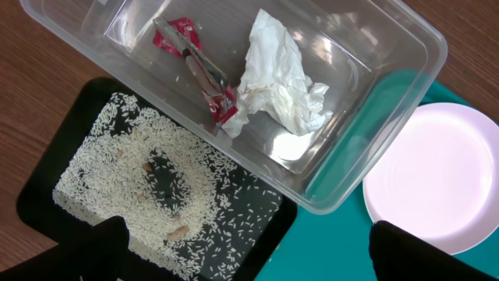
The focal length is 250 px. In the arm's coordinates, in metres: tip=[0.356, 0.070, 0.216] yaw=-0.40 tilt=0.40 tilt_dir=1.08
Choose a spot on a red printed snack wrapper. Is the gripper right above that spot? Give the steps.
Red printed snack wrapper: pixel (182, 24)
Going straight down, the gripper lands at: (242, 158)
Offset right in the image ≈ -0.069 m
Offset up in the image ≈ 0.153 m
Image right, in the arm's axes = (cos(yaw), sin(yaw)) = (cos(-0.40), sin(-0.40)) = (0.921, -0.389)
Image up, in the arm's axes = (-sin(yaw), cos(yaw)) = (0.389, 0.921)
Move = offset right × image right + offset up × image up = -0.069 × (0.921, -0.389) + 0.153 × (0.389, 0.921) = (-0.004, 0.168) m
New position = tip + move = (0.356, 0.070) + (-0.004, 0.168) = (0.352, 0.238) m
Length of the move = √((-0.004)² + 0.168²) = 0.168 m
Lined up (within 0.02 m)? 0.168 ≥ 0.02, so no
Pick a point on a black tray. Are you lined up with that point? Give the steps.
Black tray: pixel (42, 215)
Going straight down, the gripper lands at: (242, 158)
Offset right in the image ≈ -0.236 m
Offset up in the image ≈ -0.067 m
Image right, in the arm's axes = (cos(yaw), sin(yaw)) = (cos(-0.40), sin(-0.40)) = (0.921, -0.389)
Image up, in the arm's axes = (-sin(yaw), cos(yaw)) = (0.389, 0.921)
Move = offset right × image right + offset up × image up = -0.236 × (0.921, -0.389) + (-0.067) × (0.389, 0.921) = (-0.243, 0.030) m
New position = tip + move = (0.356, 0.070) + (-0.243, 0.030) = (0.113, 0.100) m
Length of the move = √((-0.243)² + 0.030²) = 0.245 m
Lined up (within 0.02 m)? 0.245 ≥ 0.02, so no
